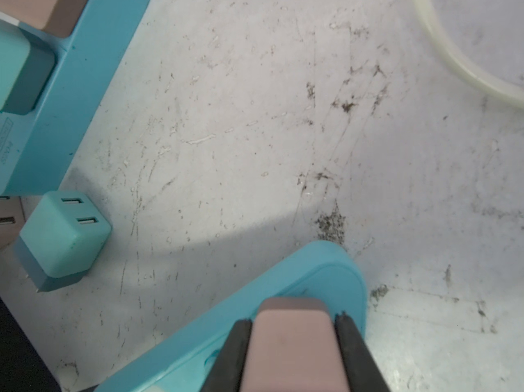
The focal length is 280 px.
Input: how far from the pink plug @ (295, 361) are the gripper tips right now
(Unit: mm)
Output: Approx. 25 millimeters
